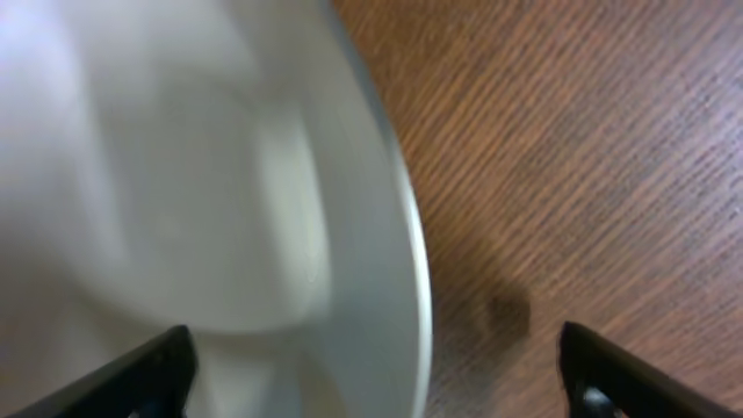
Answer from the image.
What is the fingertip distance to the white bowl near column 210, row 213? Use a full sentence.
Answer: The straight-line distance between the gripper tips and the white bowl is 2.9 inches.
